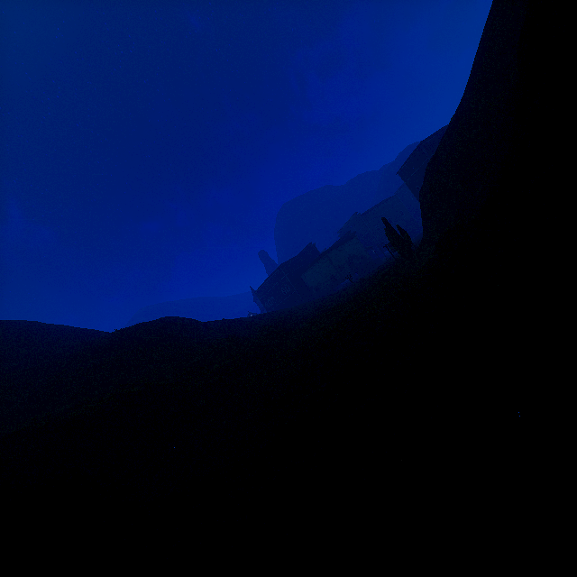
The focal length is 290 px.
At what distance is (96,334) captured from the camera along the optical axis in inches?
1431

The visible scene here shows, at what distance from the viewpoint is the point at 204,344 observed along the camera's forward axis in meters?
23.8

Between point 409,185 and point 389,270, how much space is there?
30.1m

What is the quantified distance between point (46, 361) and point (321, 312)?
83.3 feet

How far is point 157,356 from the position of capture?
75.0 feet

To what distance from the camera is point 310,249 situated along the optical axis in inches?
2707

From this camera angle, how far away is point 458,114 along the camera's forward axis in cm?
1873

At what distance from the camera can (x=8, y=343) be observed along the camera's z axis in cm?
2967

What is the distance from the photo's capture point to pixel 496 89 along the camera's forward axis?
48.6 feet

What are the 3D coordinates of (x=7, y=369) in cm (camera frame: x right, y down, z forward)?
(-2348, 675, 2412)

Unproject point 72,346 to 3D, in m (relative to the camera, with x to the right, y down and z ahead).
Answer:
(-22.94, 6.18, 30.66)

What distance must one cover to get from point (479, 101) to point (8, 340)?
152 feet

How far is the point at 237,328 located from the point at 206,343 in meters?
13.6

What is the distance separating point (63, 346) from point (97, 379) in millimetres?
15926

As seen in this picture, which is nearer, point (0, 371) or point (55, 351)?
point (0, 371)

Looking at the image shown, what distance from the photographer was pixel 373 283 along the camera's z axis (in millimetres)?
25562

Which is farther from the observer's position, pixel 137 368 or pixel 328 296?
pixel 328 296

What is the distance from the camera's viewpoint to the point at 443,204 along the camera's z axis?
63.3 ft

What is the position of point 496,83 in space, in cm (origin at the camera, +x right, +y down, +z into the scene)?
(1077, -1063, 1495)

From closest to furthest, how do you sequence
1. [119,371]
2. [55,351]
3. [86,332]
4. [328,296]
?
[119,371]
[55,351]
[86,332]
[328,296]

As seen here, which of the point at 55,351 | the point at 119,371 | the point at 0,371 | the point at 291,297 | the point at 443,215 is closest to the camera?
the point at 443,215

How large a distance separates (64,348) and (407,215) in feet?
236

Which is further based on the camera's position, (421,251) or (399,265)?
(399,265)
